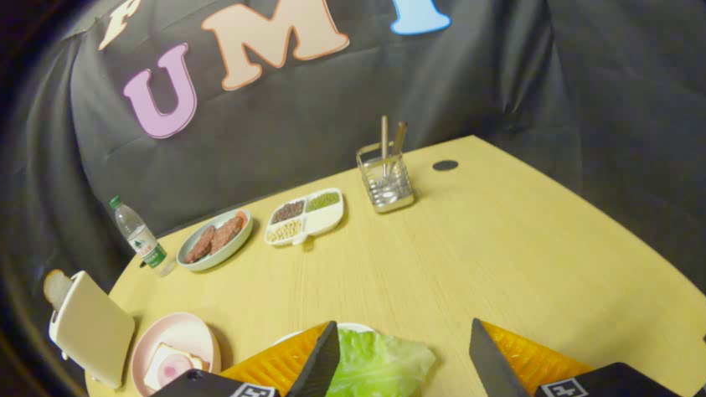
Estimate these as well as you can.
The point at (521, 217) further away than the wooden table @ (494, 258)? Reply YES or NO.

YES

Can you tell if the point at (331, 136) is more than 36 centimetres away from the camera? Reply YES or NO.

YES

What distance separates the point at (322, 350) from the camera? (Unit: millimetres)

109 millimetres

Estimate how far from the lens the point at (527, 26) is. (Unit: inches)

20.7 inches

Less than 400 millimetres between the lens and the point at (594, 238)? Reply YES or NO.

YES

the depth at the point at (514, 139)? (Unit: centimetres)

72.4 centimetres

